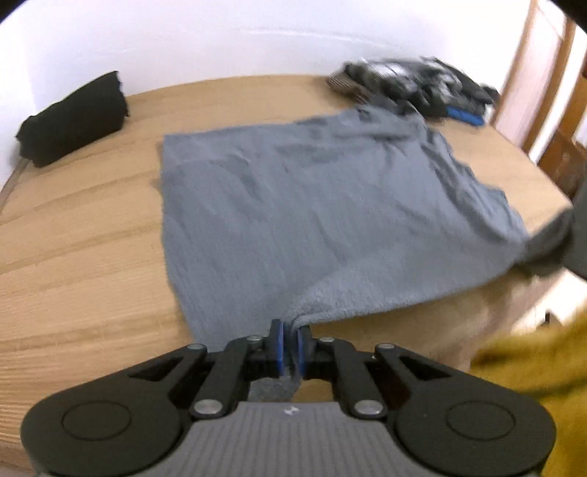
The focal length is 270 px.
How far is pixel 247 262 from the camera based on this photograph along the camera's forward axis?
28.4 centimetres

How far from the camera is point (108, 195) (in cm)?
34.0

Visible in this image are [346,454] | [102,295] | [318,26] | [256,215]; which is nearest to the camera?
[346,454]

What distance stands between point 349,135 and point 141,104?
52.8 cm

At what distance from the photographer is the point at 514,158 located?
0.598 m

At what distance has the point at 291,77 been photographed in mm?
701

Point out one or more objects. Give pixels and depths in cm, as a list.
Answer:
- woven bamboo mat (84, 256): 27.2 cm
- grey knit garment (312, 205): 34.6 cm

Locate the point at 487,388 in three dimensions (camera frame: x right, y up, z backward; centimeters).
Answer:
(5.5, -3.7, -5.6)

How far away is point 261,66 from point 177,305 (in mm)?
790

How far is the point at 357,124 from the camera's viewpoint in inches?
19.20

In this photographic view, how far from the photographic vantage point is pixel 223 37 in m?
0.597

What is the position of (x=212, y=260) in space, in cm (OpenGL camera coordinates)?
(-8.3, -0.3, -28.2)

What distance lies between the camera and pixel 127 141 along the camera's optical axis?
17.19 inches

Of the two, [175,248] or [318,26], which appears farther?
[318,26]

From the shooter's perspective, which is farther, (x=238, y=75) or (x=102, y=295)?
(x=238, y=75)

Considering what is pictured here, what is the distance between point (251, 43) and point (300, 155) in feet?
1.804

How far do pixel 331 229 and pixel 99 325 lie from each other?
0.281 metres

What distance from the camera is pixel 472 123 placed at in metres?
0.668
